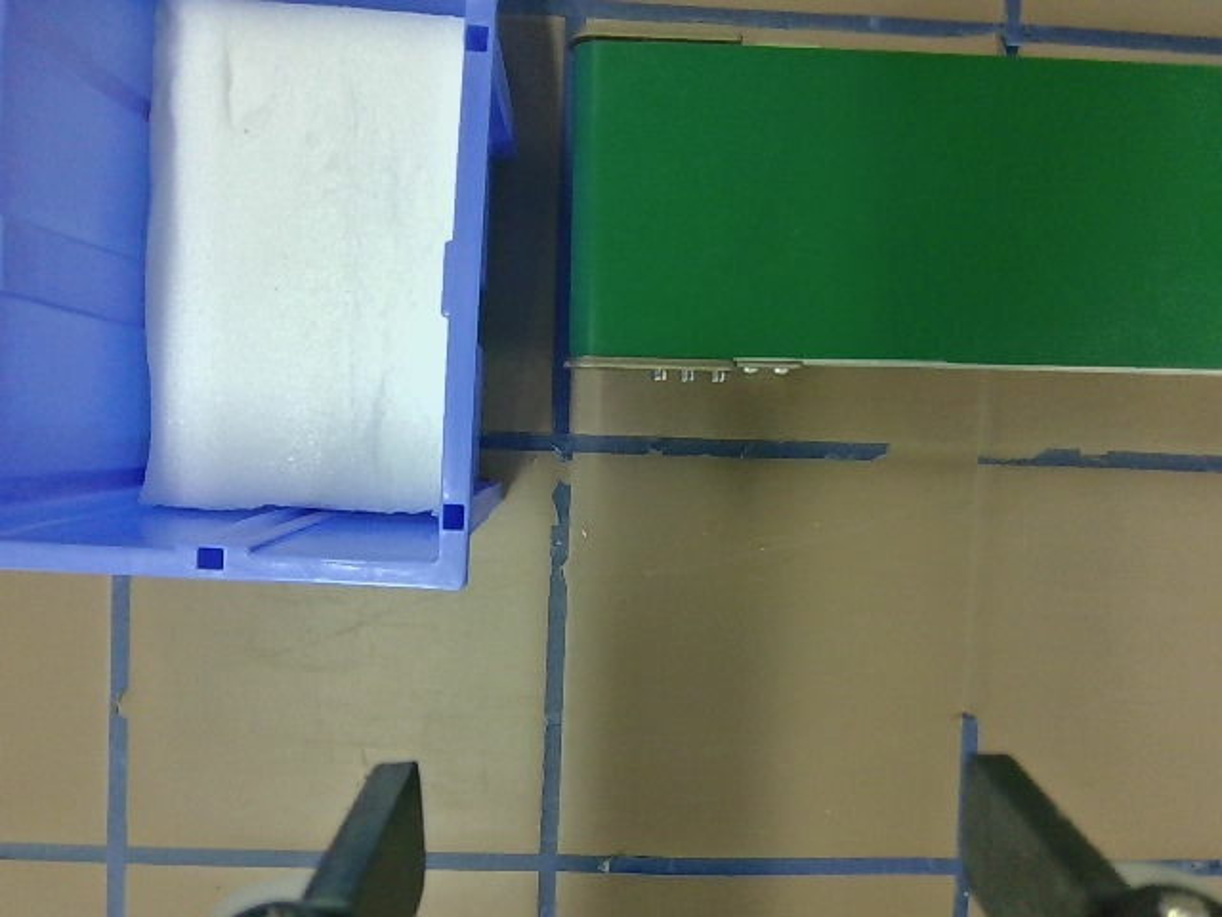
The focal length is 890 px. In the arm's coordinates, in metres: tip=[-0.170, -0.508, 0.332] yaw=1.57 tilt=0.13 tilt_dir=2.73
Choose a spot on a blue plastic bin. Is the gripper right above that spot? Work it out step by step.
Blue plastic bin: at (79, 56)
Going straight down, the gripper lands at: (612, 570)
Error right in the picture ≈ -0.235 m
Error up in the picture ≈ 0.243 m
Picture right, in the arm's axes = (cos(yaw), sin(yaw)) = (cos(1.57), sin(1.57)) = (0.001, 1.000)
Picture up, in the arm's axes = (-sin(yaw), cos(yaw)) = (-1.000, 0.001)
Move = error right × picture right + error up × picture up = -0.235 × (0.001, 1.000) + 0.243 × (-1.000, 0.001) = (-0.243, -0.235) m
New position = tip + move = (-0.170, -0.508) + (-0.243, -0.235) = (-0.413, -0.743) m
Length of the move = √((-0.243)² + (-0.235)²) = 0.338 m
Lined up (within 0.02 m)? 0.338 ≥ 0.02, so no
